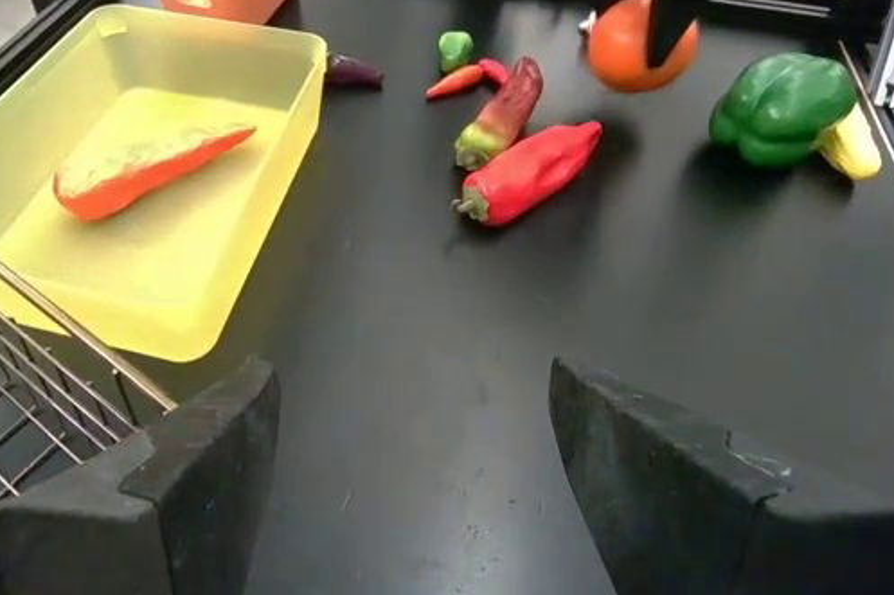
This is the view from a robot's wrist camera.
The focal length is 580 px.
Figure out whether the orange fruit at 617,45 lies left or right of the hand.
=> Right.
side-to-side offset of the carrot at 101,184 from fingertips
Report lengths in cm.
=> Left: 18.2 centimeters.
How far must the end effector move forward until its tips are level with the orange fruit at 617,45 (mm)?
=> 369 millimeters.
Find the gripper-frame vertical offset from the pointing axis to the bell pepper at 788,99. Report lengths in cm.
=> Up: 3.5 centimeters.
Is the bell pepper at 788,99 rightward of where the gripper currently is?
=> Yep.
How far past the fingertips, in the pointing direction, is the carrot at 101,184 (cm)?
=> 27.7 centimeters.
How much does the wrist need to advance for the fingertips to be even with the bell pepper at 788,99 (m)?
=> 0.328 meters.
